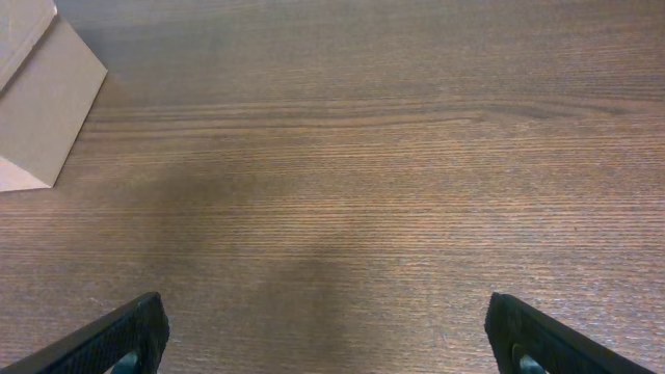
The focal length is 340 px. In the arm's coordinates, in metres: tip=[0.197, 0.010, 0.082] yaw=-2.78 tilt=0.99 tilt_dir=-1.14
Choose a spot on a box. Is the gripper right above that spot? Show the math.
Box: at (52, 69)
Spot straight below the gripper: (349, 349)
Offset right in the picture ≈ -0.224 m
Offset up in the picture ≈ 0.192 m
Picture right, in the arm's axes = (cos(yaw), sin(yaw)) = (cos(-2.78), sin(-2.78)) = (-0.935, -0.354)
Picture up, in the arm's axes = (-sin(yaw), cos(yaw)) = (0.354, -0.935)
Move = offset right · picture right + offset up · picture up = -0.224 · (-0.935, -0.354) + 0.192 · (0.354, -0.935) = (0.277, -0.100) m
Goal = tip + move = (0.197, 0.010) + (0.277, -0.100) = (0.474, -0.090) m
Length of the move = √(0.277² + (-0.100)²) = 0.294 m
Lined up (within 0.02 m)? 0.294 ≥ 0.02, so no
